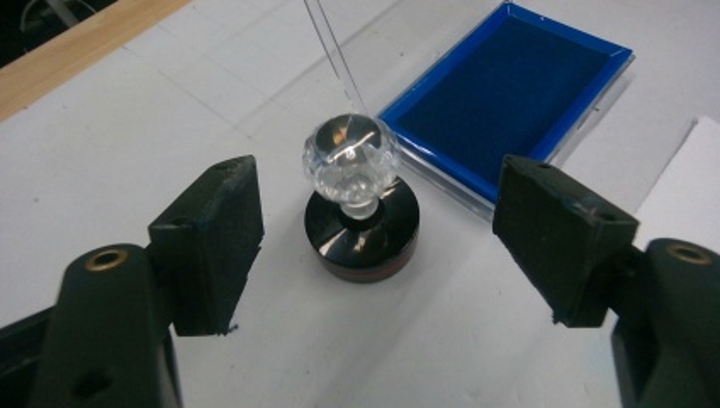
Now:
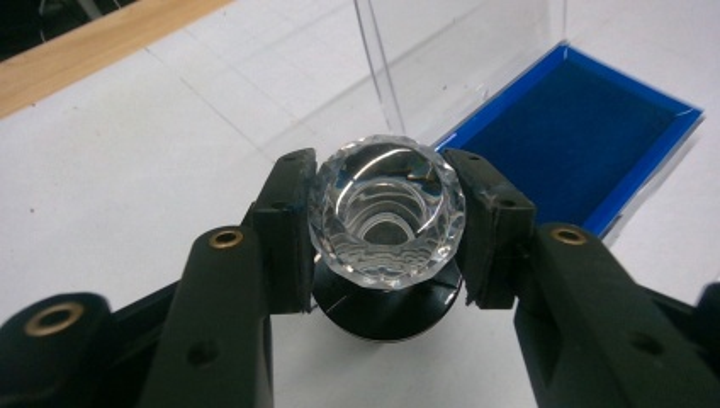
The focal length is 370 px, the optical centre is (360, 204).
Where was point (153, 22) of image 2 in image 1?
[129, 23]
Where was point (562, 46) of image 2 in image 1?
[506, 4]
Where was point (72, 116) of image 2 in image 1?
[62, 115]
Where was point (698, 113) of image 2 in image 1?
[628, 52]
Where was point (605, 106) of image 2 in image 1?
[545, 55]
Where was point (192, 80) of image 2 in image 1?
[169, 72]
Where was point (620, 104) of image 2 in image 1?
[559, 52]
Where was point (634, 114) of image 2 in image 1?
[571, 60]
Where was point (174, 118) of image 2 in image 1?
[155, 107]
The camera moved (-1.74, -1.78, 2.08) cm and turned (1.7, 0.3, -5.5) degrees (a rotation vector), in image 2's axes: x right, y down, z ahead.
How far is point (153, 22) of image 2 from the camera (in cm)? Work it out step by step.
Match in image 1: (129, 23)
Lens distortion: small
Without the rotation = (129, 23) rotated by (-1.7, -0.3, 5.5) degrees = (147, 15)
Parallax in y = 15 - 22 = -7 px, too small to triangulate
Depth by eye: about 30.9 cm
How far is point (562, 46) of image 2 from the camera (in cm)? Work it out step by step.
Match in image 1: (506, 4)
Lens distortion: small
Without the rotation = (506, 4) rotated by (-1.7, -0.3, 5.5) degrees = (519, 33)
Parallax in x = 519 - 562 = -43 px
Pixels from centre = 519 - 360 = 159 px
Depth = (focal length * move right - pixels from centre * move ahead) / parallax = (370 * (-1.74) - 159 * 2.08) / (-43) = (-643.8 - 330.72) / (-43) = -974.52 / (-43) = 22.7 cm
